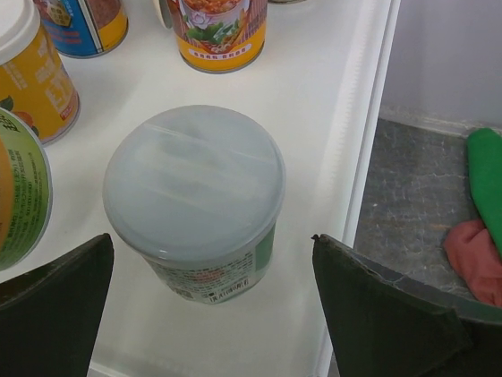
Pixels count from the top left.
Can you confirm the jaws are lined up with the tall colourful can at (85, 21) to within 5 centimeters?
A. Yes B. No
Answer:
B.
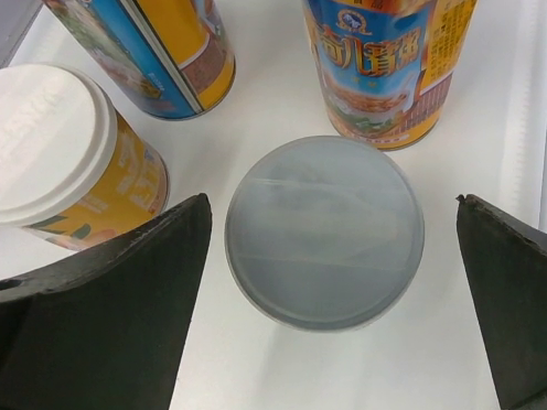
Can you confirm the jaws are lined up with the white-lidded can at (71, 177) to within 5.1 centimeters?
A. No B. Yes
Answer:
A.
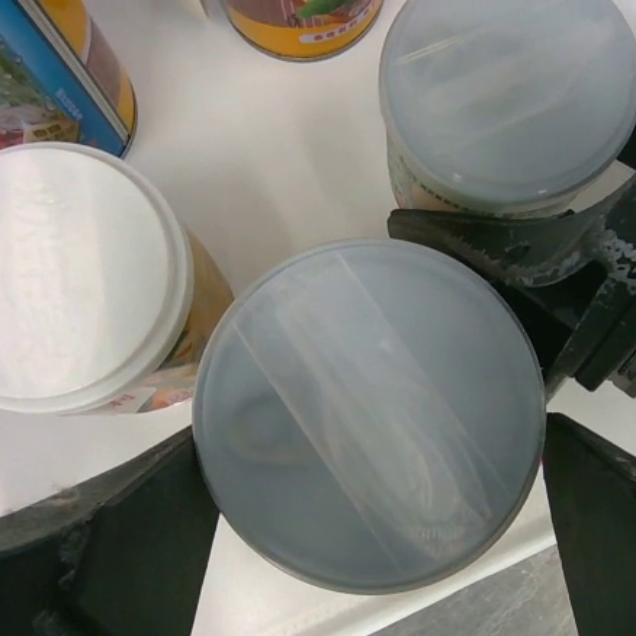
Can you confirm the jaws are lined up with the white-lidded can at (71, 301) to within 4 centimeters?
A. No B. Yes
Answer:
A.
